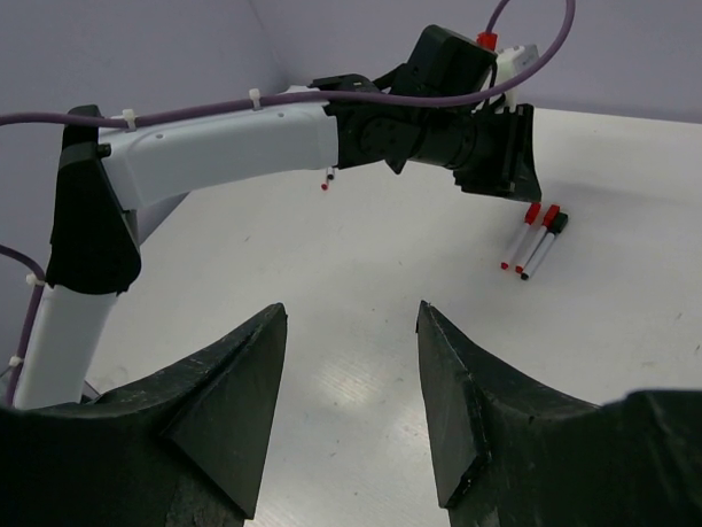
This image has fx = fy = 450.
estimated 3D distance, the spot at pixel (341, 257) to the spot at pixel (75, 256) (m): 0.366
distance from camera to the spot at pixel (336, 10) (m): 0.791
the spot at pixel (14, 280) distance from lens (m): 0.724
Distance (the spot at pixel (382, 297), the spot at pixel (529, 94)) (m): 0.412
the spot at pixel (529, 94) distance from lens (m): 0.702
the spot at pixel (75, 256) depth (from camera) (m): 0.343
camera proximity the spot at pixel (382, 297) vs the spot at pixel (199, 87): spot at pixel (382, 297)
